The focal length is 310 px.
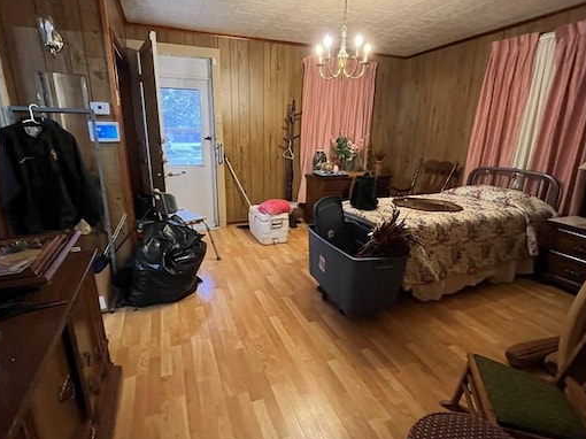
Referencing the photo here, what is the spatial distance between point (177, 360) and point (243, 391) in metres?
0.47

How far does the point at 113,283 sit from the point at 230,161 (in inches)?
89.4

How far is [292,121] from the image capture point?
169 inches

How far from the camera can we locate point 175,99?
12.1 ft

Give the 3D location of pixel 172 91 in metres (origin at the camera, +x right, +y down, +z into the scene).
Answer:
(-1.47, -1.57, 3.67)

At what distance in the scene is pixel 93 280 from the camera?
1367mm

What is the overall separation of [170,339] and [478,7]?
3.81 metres

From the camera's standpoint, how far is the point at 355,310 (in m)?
2.05

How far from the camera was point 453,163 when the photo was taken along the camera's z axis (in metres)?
4.14

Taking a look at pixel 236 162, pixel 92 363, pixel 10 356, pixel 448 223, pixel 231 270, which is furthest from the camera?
pixel 236 162

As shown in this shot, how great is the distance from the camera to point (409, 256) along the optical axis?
2.18 meters

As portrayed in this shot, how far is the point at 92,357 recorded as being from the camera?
4.23 feet

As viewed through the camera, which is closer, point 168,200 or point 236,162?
point 168,200

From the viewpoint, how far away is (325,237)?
229 cm

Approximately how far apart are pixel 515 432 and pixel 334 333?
3.68 feet

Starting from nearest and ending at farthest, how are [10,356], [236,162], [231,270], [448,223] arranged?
[10,356] → [448,223] → [231,270] → [236,162]

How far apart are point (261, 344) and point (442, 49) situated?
14.3 ft

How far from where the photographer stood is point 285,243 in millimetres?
3715

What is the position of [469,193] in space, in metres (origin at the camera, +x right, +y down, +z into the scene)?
(1.82, -0.27, 3.23)

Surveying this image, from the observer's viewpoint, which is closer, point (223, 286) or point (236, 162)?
point (223, 286)

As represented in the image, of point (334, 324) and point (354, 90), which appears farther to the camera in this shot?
point (354, 90)

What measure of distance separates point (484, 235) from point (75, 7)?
11.0 feet

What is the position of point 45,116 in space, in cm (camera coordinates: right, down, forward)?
(-162, -67, 193)
